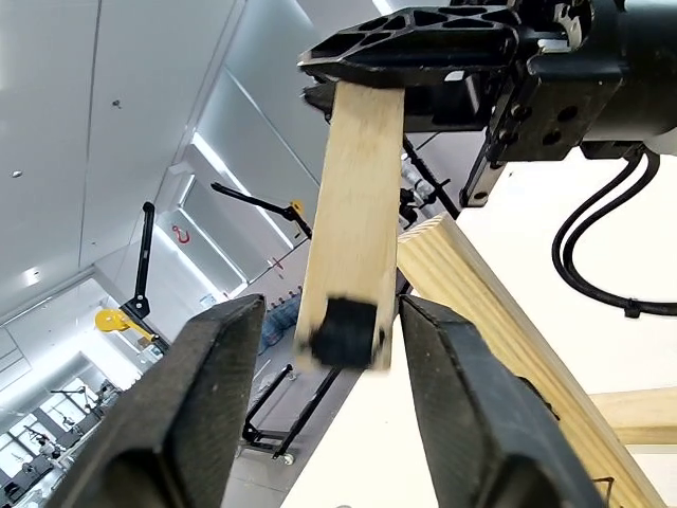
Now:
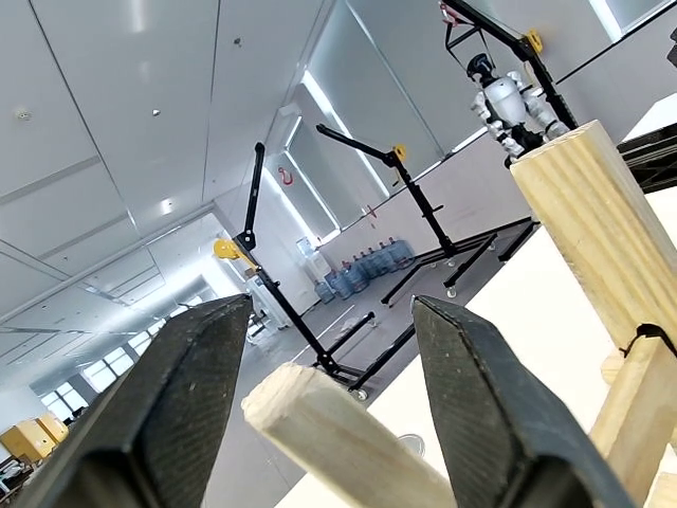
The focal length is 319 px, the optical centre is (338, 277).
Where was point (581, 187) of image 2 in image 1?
[444, 267]
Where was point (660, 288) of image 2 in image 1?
[518, 346]
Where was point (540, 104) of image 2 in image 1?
[407, 166]
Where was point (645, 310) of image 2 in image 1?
[512, 365]
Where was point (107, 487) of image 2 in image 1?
on the gripper
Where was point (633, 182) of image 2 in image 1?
[481, 260]
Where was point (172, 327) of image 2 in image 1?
on the gripper
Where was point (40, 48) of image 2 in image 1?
out of view
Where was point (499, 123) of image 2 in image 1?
hidden
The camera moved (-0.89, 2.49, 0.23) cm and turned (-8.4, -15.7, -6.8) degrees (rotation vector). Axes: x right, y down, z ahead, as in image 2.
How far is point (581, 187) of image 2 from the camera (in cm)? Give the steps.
Match in image 1: (444, 267)
Lens distortion: small
Without the rotation = (444, 267) rotated by (8.4, 15.7, 6.8) degrees = (560, 235)
Disparity in y = 235 - 187 = 48 px
Pixels from centre = 235 - 277 = -42 px
Depth = (focal length × move down - pixels from centre × move ahead) / disparity = (319 × 2.49 - (-42) × 0.23) / 48 = (794.31 - (-9.66)) / 48 = 803.97 / 48 = 16.7 cm
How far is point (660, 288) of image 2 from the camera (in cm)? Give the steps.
Match in image 1: (518, 346)
Lens distortion: small
Without the rotation = (518, 346) rotated by (8.4, 15.7, 6.8) degrees = (640, 338)
Disparity in y = 338 - 288 = 50 px
Pixels from centre = 338 - 277 = 61 px
Depth = (focal length × move down - pixels from centre × move ahead) / disparity = (319 × 2.49 - 61 × 0.23) / 50 = (794.31 - 14.03) / 50 = 780.28 / 50 = 15.6 cm
